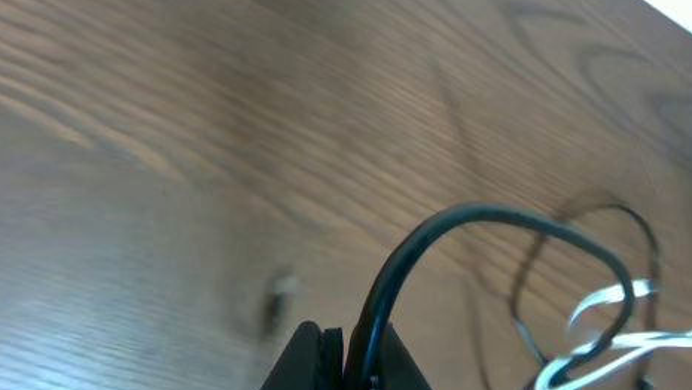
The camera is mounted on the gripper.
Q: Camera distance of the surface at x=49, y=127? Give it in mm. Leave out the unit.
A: 295
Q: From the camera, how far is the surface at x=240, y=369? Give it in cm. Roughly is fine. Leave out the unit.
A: 33
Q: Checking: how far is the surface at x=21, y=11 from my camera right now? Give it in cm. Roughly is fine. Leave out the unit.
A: 29
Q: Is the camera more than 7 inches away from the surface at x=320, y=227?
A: yes
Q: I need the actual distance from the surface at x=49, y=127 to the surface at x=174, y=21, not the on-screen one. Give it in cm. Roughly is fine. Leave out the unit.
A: 11
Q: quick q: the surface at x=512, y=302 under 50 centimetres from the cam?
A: yes
